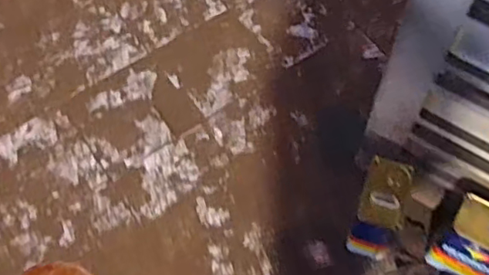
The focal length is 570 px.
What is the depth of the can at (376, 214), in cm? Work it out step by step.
Endpoints: (396, 161), (367, 258)
Physical size: about 25.9 cm
Size in pixels = sqrt((396 - 367)^2 + (258 - 161)^2) = 101 px
Depth = focal length * physical size / size in pixels = 570 * 25.9 / 101 = 146.2 cm
